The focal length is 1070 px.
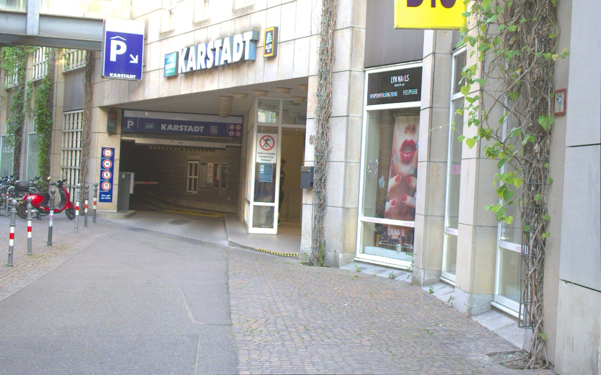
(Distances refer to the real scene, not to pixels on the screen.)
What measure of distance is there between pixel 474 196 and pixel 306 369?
4555 millimetres

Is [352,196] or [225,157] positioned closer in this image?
[352,196]

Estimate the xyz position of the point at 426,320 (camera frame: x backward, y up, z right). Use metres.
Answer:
(-11.61, -1.47, 1.38)

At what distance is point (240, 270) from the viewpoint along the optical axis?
16802mm

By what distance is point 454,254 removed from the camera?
1466cm

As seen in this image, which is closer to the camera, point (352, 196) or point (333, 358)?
point (333, 358)

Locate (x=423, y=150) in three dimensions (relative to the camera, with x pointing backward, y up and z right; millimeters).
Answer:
(-16590, 511, 1937)

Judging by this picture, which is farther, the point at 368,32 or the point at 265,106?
the point at 265,106

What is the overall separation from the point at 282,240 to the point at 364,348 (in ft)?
41.1

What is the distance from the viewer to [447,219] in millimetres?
14806

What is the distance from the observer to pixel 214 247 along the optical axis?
2157cm

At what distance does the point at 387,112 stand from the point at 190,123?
15.1 metres

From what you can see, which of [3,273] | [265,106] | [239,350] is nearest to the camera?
[239,350]

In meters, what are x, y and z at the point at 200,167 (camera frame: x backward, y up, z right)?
(-39.09, 0.60, -3.57)

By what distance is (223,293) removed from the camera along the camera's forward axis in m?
13.6

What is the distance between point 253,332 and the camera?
10517mm

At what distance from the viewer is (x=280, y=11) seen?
20523 millimetres

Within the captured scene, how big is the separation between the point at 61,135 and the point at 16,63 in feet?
33.1

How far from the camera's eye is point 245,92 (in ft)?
75.8

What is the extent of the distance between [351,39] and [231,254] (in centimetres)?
485

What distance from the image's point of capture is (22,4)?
30.7 metres

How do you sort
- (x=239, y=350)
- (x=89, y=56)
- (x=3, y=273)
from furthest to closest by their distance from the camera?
(x=89, y=56) > (x=3, y=273) > (x=239, y=350)

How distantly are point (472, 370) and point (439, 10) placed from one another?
482 centimetres
